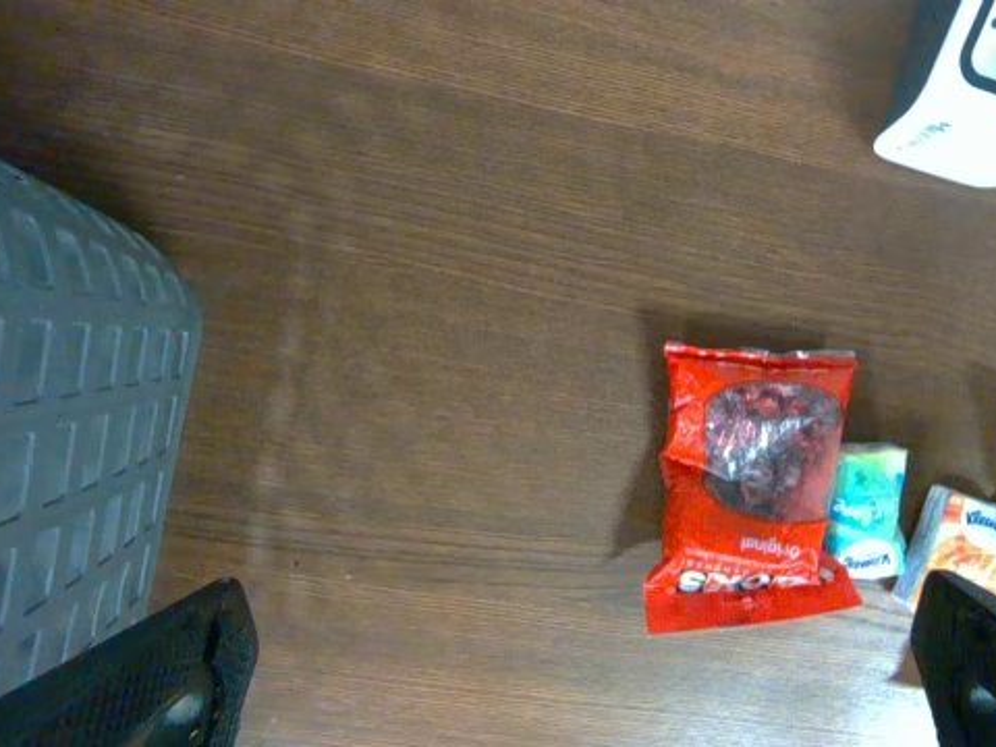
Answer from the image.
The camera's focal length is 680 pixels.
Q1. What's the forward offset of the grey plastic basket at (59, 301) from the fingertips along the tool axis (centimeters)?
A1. The grey plastic basket at (59, 301): 12.4 cm.

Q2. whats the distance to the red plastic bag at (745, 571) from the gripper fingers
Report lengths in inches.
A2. 11.5 in from the fingertips.

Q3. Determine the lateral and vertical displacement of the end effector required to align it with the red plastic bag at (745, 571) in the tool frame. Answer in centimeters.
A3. Shift 8.4 cm to the right and 18.5 cm down.

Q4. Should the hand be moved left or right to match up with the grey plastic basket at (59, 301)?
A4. I'd say left.

